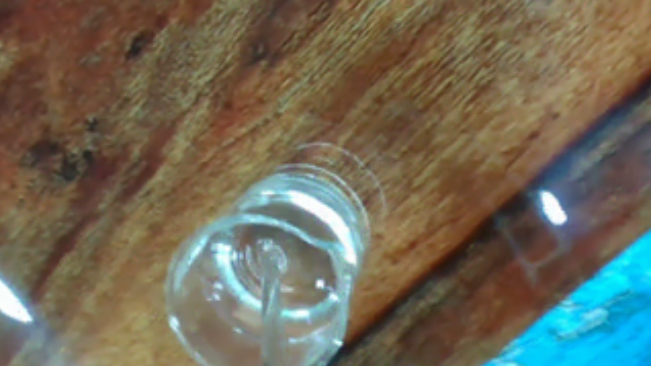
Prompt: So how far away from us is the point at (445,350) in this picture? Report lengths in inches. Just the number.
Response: 21.3

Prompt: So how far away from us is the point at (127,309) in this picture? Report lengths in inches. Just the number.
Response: 22.4

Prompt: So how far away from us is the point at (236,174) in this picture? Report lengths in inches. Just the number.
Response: 21.1

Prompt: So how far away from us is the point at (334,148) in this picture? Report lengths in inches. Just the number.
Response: 20.6

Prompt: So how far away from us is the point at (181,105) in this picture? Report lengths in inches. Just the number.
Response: 20.9

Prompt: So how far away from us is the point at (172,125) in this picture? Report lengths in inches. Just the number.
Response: 21.0

